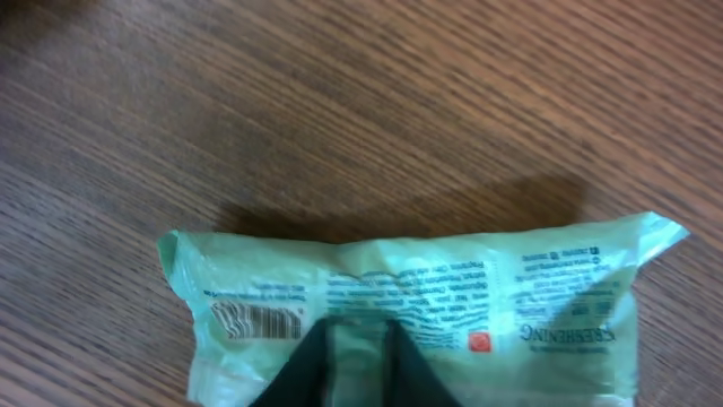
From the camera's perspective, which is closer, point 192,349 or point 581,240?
point 581,240

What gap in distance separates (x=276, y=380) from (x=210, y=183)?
0.069 meters

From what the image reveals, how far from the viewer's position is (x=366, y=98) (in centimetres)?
10.6

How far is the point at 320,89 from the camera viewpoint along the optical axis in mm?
107

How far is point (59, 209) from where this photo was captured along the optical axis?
0.378 feet

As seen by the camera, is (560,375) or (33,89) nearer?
(560,375)

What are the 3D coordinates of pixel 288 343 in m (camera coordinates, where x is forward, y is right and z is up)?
(0.089, -0.017, -0.034)

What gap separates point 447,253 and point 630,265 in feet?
0.141

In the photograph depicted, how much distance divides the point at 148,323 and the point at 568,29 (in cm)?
15.5

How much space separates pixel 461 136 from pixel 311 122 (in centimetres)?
4.4

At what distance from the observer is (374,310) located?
0.289ft

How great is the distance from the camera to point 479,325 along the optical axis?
3.48 inches

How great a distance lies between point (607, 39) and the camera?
0.101 meters

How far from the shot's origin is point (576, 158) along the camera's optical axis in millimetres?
106

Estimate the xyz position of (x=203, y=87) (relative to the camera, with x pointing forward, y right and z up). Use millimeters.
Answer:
(108, -46, 34)

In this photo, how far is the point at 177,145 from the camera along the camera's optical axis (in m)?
0.111
